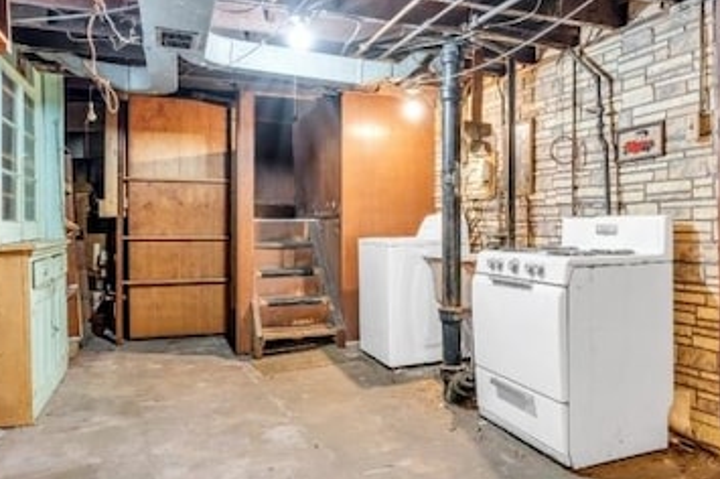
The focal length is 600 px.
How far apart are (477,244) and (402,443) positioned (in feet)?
7.05

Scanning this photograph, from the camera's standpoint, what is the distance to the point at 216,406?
3866 millimetres

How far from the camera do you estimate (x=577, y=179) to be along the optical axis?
3.77 meters

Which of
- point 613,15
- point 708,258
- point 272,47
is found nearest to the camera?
point 708,258

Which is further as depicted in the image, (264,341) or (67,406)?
(264,341)

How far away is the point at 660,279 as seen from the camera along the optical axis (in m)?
2.87

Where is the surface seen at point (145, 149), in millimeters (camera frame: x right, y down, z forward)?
(-1967, -844, 5787)

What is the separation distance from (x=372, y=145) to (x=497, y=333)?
265cm

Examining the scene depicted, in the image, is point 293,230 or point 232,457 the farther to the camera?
point 293,230

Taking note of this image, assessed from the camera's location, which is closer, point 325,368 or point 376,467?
point 376,467

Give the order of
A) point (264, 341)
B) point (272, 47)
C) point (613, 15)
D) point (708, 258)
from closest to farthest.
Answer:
point (708, 258)
point (613, 15)
point (272, 47)
point (264, 341)

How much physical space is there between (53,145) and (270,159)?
9.57ft

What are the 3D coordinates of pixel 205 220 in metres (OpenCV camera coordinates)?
(-1.47, -0.19, 6.02)

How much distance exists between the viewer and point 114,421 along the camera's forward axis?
3.66 m

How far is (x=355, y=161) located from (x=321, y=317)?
4.78 feet

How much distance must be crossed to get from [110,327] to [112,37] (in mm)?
3128

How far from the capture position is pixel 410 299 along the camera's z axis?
15.1 ft

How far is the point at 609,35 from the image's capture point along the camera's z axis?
349cm

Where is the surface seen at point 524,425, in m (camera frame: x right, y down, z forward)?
(0.85, 0.95, 3.00)

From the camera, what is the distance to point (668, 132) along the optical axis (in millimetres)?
3057

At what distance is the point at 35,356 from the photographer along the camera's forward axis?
3.76 m

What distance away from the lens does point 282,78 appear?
4986 millimetres

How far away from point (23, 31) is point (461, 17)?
295 centimetres
